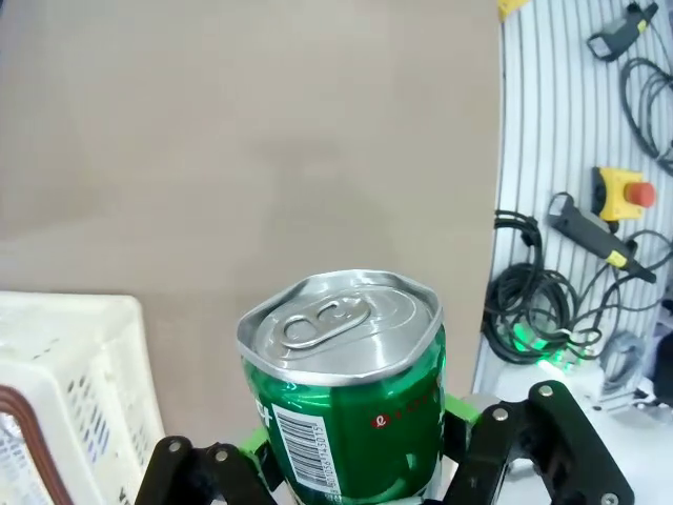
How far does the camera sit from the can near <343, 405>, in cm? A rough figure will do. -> 8 cm
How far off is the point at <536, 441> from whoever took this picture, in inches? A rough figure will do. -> 4 in
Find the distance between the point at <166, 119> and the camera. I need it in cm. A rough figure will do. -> 32 cm
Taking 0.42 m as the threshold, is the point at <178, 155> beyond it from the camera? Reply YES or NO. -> NO
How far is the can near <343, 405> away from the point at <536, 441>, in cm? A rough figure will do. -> 6 cm
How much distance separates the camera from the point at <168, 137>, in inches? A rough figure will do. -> 13 in
